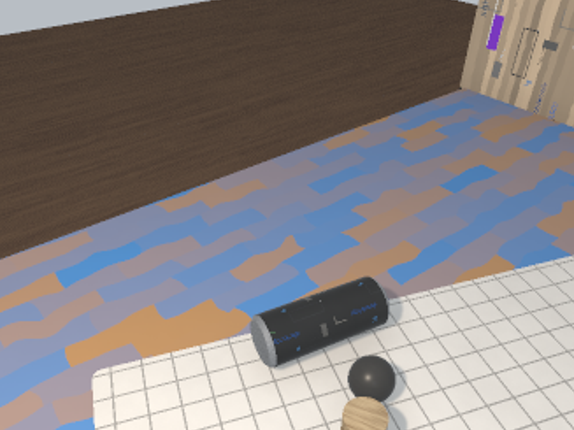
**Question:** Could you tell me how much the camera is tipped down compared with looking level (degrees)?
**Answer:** 34 degrees.

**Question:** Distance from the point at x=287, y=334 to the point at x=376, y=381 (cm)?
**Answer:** 9.0 centimetres.

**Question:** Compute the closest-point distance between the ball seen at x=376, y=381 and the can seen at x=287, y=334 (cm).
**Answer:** 3.2 centimetres.

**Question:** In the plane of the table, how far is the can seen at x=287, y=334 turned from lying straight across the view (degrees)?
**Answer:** 27 degrees.

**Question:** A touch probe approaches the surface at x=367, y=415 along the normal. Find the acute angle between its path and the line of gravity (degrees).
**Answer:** 0 degrees.

